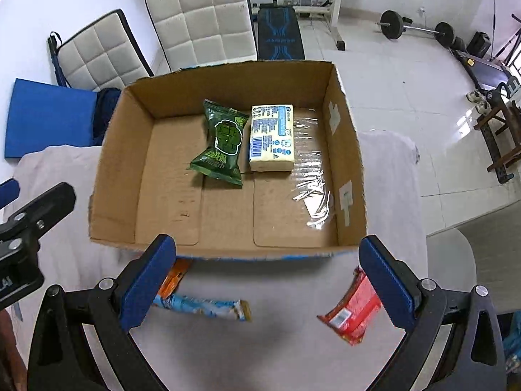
The side of the image the blue-white long packet near column 203, row 306 must move toward to reach the red packet near column 354, row 313 is the right.
Toward the red packet near column 354, row 313, the yellow tissue pack near column 272, row 138 needs a camera-frame move of 0.12 m right, 0.26 m down and 0.06 m back.
For the yellow tissue pack to get to the cardboard box near column 107, row 166, it must be dragged across the image to the left.
Horizontally in the image, the green snack bag near column 223, row 143 is, relative to the cardboard box near column 107, row 166, to the right.
